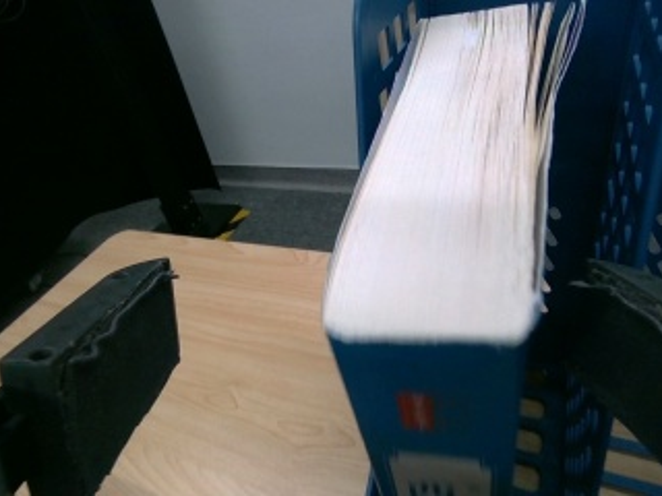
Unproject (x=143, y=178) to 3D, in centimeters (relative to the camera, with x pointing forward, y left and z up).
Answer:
(161.2, 67.1, 24.9)

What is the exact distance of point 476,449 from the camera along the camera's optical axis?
74mm

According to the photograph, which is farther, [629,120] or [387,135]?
[629,120]

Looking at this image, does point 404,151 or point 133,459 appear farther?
point 133,459

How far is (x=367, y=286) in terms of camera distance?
69 mm

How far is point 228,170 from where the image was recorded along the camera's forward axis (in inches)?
72.45

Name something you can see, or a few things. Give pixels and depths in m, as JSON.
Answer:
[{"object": "book", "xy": [456, 207], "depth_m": 0.080}]

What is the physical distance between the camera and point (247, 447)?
1.055ft

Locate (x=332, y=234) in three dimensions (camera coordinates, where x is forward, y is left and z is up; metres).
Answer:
(1.478, -0.004, 0.044)

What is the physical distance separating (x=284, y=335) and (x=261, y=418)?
0.258ft

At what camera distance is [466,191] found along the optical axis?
8.3 centimetres

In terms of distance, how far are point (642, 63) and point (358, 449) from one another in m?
0.265

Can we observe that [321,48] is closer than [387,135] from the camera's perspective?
No

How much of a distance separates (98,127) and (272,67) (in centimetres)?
60.6

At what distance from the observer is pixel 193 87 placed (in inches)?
63.96

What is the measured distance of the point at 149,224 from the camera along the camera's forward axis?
5.452 feet

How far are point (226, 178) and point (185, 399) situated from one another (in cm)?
159.9

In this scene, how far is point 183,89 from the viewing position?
1.411 m
